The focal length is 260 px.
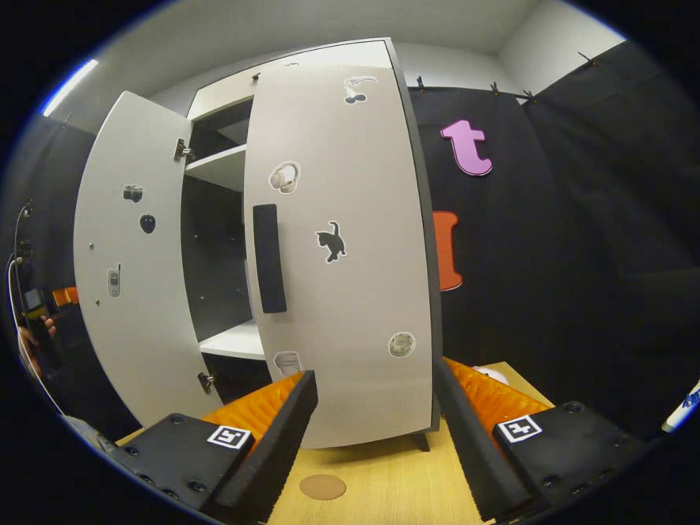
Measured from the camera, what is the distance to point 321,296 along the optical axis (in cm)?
34.4

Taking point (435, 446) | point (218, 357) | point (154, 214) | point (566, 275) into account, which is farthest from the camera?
point (566, 275)

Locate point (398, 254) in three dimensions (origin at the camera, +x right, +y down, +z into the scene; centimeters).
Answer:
(6.8, -1.2, 34.8)

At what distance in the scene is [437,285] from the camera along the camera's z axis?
0.35m

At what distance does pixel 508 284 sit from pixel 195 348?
1.03 m

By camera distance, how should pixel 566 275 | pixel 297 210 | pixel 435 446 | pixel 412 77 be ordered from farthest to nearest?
pixel 412 77 > pixel 566 275 > pixel 435 446 > pixel 297 210

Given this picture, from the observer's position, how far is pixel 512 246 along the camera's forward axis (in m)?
0.81

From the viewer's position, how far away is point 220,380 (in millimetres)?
575

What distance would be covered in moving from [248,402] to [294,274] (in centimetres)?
25.0

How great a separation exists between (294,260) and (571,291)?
1011 mm

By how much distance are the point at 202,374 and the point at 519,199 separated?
1.24m

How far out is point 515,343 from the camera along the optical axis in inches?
31.45

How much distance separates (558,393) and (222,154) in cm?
147.3

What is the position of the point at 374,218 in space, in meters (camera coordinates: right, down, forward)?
(0.034, -0.069, 0.347)

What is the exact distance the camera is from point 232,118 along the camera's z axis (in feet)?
1.69

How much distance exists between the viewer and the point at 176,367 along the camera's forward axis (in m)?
0.42

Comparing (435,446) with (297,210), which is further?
(435,446)

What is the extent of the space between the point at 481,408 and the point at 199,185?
72.3cm

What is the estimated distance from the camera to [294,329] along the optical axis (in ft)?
1.12

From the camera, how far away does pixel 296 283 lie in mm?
343

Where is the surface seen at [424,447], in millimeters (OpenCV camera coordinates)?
(179, 543, 472)

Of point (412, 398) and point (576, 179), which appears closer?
point (412, 398)

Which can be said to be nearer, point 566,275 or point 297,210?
point 297,210
